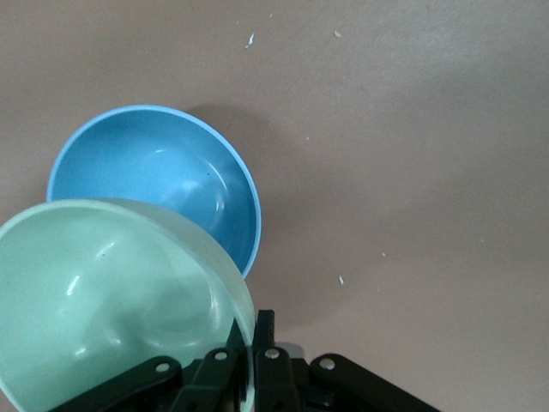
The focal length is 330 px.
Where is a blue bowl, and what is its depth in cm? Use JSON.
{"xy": [163, 184], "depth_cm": 24.1}
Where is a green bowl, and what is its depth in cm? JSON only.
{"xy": [112, 301], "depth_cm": 18.5}
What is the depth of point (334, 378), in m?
0.10
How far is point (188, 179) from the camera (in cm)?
24.1
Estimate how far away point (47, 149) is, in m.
0.25
